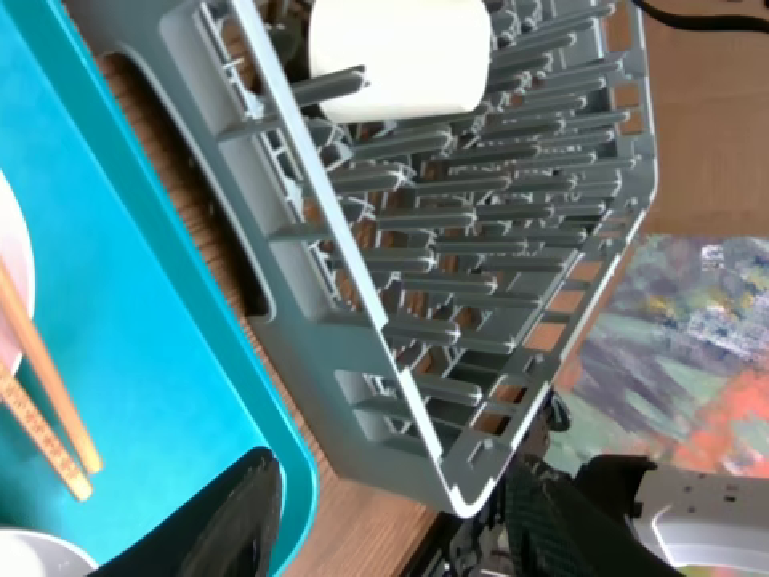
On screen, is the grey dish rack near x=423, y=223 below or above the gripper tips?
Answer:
above
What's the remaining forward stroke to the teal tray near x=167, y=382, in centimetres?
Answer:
15.5
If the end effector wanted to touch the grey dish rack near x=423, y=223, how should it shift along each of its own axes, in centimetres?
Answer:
1.9 to the right; 4.4 down; 26.7 forward
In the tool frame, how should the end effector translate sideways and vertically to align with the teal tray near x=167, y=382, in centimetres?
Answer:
12.1 to the left; 9.3 down
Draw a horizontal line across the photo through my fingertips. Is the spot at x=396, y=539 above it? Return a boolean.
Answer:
false
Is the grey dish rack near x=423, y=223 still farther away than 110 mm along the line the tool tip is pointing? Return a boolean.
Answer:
true
